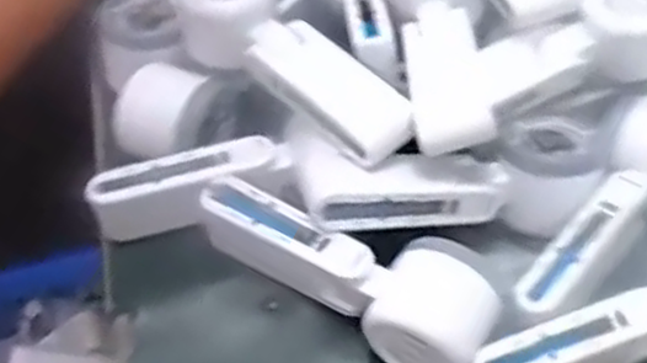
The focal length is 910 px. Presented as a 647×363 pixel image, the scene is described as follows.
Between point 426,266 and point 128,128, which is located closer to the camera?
point 426,266

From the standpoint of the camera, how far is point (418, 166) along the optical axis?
0.49 metres

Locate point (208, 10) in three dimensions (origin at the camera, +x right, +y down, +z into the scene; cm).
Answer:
(-6.3, -9.4, 50.6)

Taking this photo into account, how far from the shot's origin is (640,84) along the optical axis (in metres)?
0.51

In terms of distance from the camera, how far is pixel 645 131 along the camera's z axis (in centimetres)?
49.4

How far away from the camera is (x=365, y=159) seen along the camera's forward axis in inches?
18.63

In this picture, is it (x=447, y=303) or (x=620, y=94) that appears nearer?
(x=447, y=303)

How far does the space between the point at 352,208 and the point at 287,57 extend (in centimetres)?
9.8

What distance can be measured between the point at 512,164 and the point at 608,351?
112mm

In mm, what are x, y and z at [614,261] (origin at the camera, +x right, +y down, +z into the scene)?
(149, 41, 460)

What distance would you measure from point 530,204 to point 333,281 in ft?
0.38

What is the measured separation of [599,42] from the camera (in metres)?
0.49

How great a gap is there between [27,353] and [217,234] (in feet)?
1.15

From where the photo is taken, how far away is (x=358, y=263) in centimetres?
45.8

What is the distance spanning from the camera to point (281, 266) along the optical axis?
47.5 centimetres

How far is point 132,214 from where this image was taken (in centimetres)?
50.9

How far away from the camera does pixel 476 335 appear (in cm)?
44.9

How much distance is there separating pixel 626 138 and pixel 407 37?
0.439 ft

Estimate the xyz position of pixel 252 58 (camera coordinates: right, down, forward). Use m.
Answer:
(-0.039, -0.068, 0.508)

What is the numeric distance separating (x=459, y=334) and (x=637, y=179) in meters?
0.13
